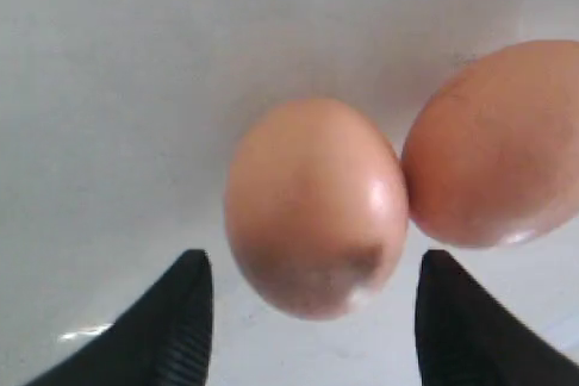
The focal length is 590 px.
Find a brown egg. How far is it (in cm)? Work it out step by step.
Pixel: (514, 145)
Endpoints: (502, 50), (534, 237)
Size in the image = √((534 − 502)² + (237 − 50)²) = 190 px
Actual size ≈ 4.4 cm
Depth = focal length × actual size ÷ size in the image = 590 × 4.4 ÷ 190 = 13.7 cm
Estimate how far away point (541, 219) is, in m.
0.131
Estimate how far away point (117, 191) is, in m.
0.154
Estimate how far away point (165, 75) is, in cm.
14.2
